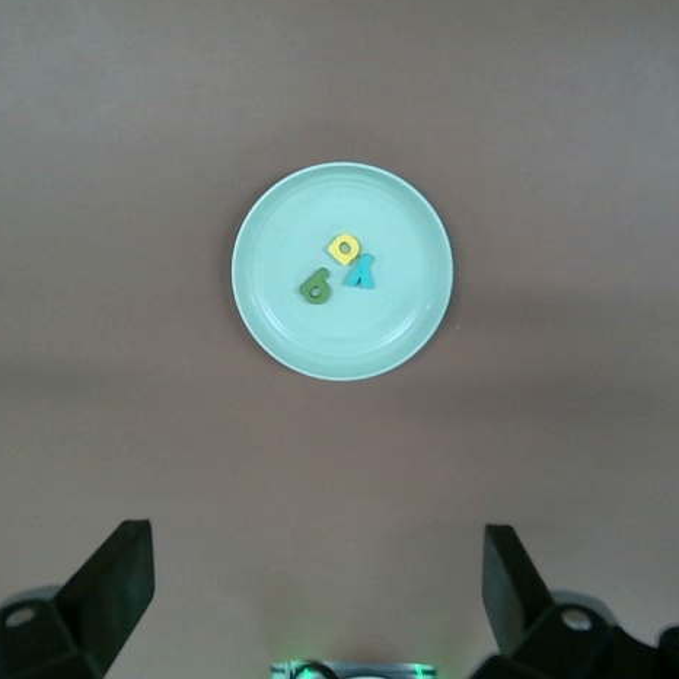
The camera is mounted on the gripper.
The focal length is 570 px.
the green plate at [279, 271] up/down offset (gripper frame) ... 2.9 in up
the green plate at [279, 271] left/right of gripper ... left
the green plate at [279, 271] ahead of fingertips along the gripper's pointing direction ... 14.6 in
